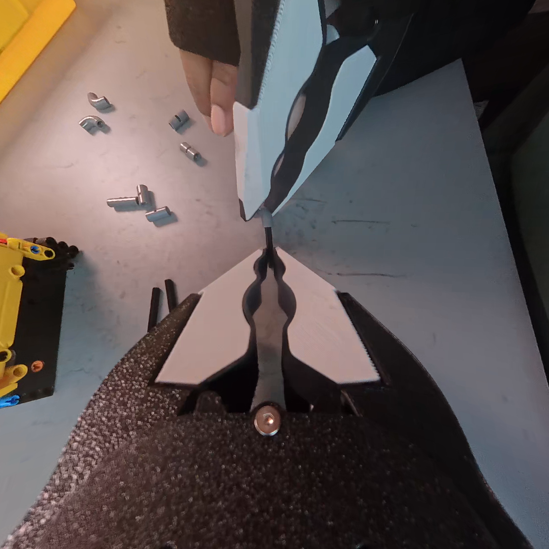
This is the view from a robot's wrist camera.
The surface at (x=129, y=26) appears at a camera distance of 22.9 cm.
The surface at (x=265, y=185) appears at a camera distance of 12.9 cm.
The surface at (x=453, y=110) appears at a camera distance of 16.8 cm.
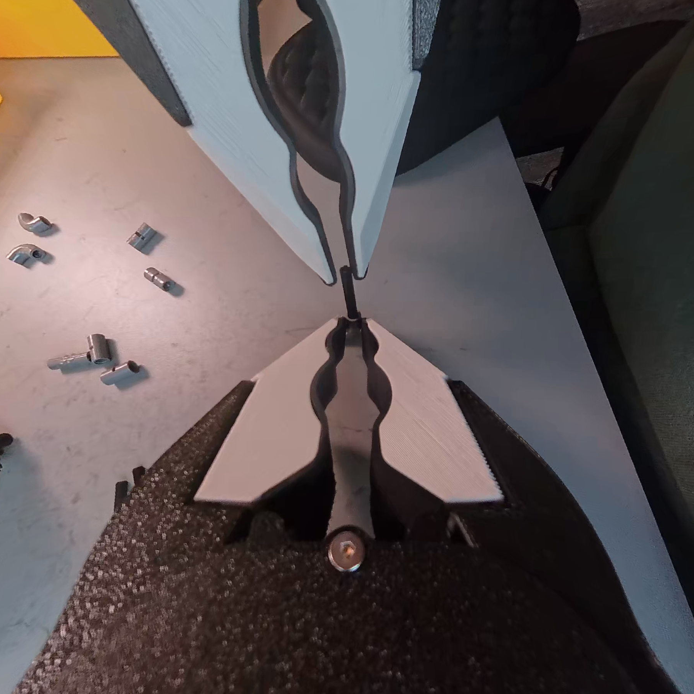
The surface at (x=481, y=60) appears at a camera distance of 17.2 cm.
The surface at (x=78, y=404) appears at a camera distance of 17.3 cm.
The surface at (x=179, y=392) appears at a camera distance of 16.6 cm.
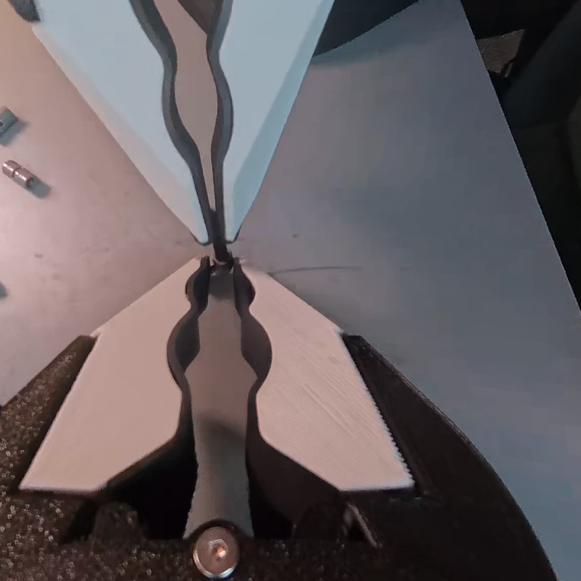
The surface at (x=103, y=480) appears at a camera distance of 5.9 cm.
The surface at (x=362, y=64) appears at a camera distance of 19.0 cm.
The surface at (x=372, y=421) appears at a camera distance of 7.8 cm.
